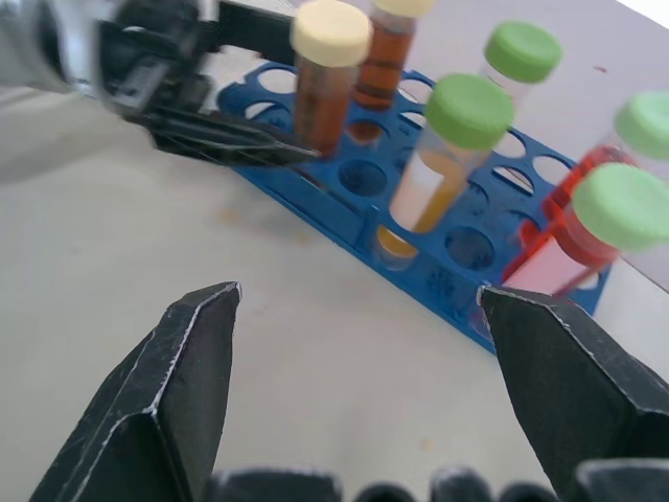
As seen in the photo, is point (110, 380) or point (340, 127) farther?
point (340, 127)

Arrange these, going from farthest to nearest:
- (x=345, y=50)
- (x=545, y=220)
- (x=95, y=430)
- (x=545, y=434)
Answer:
(x=545, y=220) > (x=345, y=50) > (x=545, y=434) > (x=95, y=430)

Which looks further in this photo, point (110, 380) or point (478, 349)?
point (478, 349)

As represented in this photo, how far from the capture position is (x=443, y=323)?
0.255 metres

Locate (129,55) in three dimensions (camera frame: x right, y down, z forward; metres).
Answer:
(-0.087, -0.085, 0.178)

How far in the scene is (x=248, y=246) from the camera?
0.836 ft

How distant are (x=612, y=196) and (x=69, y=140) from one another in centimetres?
30.3

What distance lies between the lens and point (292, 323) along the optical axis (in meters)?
0.234

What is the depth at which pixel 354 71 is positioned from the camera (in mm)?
192

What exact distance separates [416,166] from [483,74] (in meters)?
0.067

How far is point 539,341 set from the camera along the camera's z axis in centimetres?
7.8

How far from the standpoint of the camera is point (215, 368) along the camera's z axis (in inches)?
3.22

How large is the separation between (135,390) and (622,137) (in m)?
0.226

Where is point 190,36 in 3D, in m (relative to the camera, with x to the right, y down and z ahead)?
(-0.066, -0.102, 0.194)

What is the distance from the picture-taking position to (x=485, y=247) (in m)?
0.238

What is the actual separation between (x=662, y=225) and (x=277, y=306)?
0.180 metres

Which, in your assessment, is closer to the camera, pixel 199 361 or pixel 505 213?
pixel 199 361

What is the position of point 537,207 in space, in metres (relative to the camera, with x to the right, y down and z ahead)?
(0.127, -0.026, 0.250)

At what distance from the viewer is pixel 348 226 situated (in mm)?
254

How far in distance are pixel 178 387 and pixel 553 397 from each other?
6.5cm

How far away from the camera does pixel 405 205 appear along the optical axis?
213mm

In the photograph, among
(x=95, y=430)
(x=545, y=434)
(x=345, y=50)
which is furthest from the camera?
(x=345, y=50)
